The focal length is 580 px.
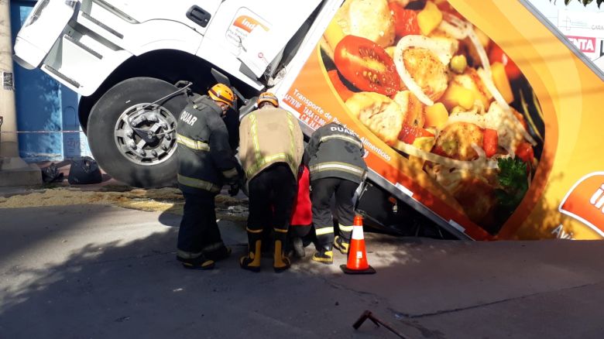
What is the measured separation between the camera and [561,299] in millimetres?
4250

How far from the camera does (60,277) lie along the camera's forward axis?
416 cm

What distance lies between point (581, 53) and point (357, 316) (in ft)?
11.6

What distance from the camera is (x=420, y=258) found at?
5.22 m

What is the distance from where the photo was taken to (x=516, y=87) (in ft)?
17.8

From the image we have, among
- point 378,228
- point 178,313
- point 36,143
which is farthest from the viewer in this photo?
point 36,143

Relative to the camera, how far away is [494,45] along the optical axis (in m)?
5.30

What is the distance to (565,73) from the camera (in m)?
5.53

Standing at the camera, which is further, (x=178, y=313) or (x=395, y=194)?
(x=395, y=194)

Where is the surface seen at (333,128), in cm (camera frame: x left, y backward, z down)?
(-27, -498, -35)

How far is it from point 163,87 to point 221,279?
2.08 m

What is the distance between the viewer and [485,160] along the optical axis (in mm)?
5539

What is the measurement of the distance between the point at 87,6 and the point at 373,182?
301 centimetres

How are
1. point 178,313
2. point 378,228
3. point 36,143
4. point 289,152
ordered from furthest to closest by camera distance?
point 36,143 > point 378,228 > point 289,152 > point 178,313

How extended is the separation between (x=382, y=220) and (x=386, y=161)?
2.36 ft

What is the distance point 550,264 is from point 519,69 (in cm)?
179

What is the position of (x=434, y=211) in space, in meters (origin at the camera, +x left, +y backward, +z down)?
(-1.26, -5.55, 0.40)

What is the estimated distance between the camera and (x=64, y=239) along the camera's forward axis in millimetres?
5078

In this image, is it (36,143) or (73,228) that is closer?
(73,228)

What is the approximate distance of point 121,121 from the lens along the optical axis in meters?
5.51

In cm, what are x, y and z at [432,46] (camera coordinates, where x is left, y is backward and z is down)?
(-117, -523, -110)

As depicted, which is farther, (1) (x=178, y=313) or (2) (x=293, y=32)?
(2) (x=293, y=32)

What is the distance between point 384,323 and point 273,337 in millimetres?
645
